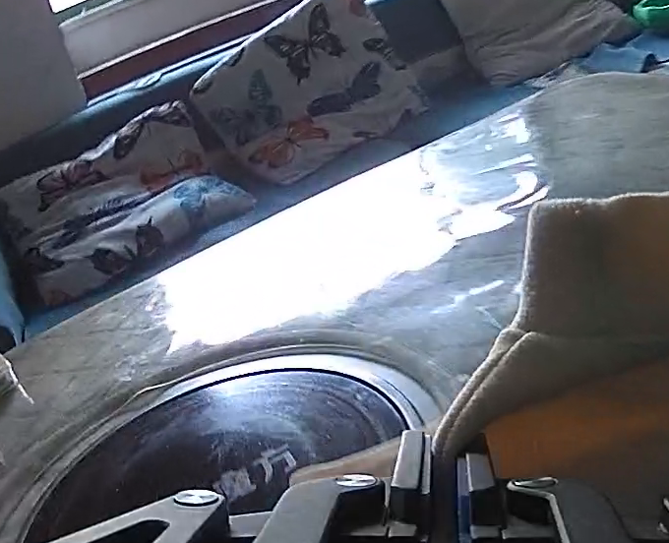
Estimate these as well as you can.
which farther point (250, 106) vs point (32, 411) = point (250, 106)
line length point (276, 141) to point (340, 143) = 0.18 m
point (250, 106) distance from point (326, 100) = 0.22 m
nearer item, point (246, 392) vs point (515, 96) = point (246, 392)
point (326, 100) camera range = 2.12 m
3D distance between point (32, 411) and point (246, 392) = 0.19 m
